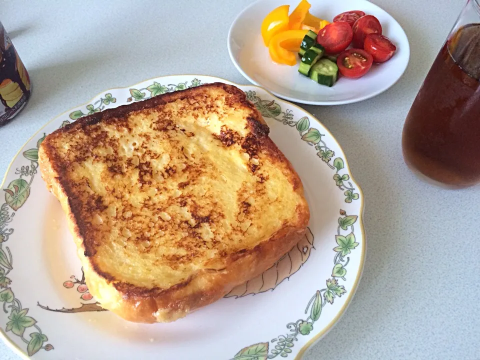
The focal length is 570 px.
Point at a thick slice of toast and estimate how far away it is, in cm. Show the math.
Pixel: (174, 199)
Opposite edges: (62, 203), (302, 195)
Size in the image = sqrt((302 - 62)**2 + (203 - 195)**2) = 240 px
Actual size ~ 12.8 cm
Depth = focal length * actual size / size in the image = 570 * 12.8 / 240 = 30.4 cm
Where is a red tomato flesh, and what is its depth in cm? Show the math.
Pixel: (354, 63)
Opposite edges: (337, 65), (373, 60)
Size in the image = sqrt((373 - 337)**2 + (65 - 60)**2) = 36 px
Actual size ~ 2.4 cm
Depth = focal length * actual size / size in the image = 570 * 2.4 / 36 = 38.0 cm
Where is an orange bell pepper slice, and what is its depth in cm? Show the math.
Pixel: (275, 23)
Opposite edges: (263, 43), (287, 5)
Size in the image = sqrt((287 - 263)**2 + (43 - 5)**2) = 45 px
Actual size ~ 3.1 cm
Depth = focal length * actual size / size in the image = 570 * 3.1 / 45 = 39.3 cm
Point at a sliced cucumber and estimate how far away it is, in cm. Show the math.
Pixel: (310, 59)
Opposite edges: (300, 73), (320, 45)
Size in the image = sqrt((320 - 300)**2 + (73 - 45)**2) = 34 px
Actual size ~ 2.3 cm
Depth = focal length * actual size / size in the image = 570 * 2.3 / 34 = 38.6 cm
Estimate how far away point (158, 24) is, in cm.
43.5
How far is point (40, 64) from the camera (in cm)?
40.7
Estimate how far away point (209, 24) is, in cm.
43.7
